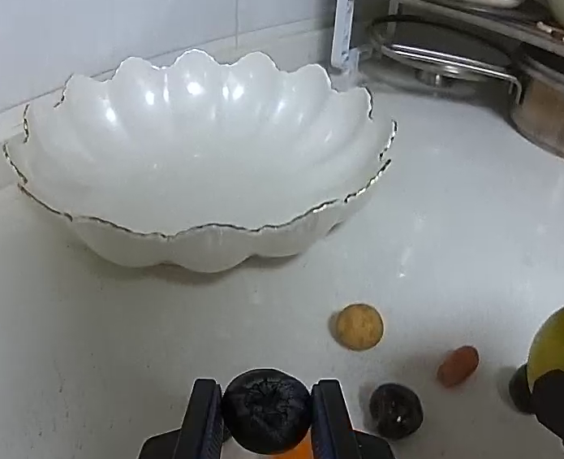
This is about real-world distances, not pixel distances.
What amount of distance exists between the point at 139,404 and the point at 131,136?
26.6cm

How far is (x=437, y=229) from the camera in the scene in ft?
1.253

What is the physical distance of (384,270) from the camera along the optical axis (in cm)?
34.1

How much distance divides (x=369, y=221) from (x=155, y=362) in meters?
0.198

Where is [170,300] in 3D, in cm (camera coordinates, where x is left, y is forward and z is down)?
(7.0, 30.7, 4.4)

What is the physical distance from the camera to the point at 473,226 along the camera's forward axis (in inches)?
15.32

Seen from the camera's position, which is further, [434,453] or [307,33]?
[307,33]

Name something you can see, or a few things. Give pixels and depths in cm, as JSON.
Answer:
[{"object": "blueberry", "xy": [264, 410], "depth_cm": 11.3}]

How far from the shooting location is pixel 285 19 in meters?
0.589

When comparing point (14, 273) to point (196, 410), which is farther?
point (14, 273)

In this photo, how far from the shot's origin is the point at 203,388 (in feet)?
0.368

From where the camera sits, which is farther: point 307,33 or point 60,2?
point 307,33

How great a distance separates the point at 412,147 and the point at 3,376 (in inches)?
16.16

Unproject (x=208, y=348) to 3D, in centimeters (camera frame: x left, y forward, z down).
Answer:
(4.2, 28.1, 6.8)

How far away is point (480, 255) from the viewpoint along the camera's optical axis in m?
0.360

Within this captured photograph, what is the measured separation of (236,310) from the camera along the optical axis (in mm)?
305

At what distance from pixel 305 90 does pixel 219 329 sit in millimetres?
248

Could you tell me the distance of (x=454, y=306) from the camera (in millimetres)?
317
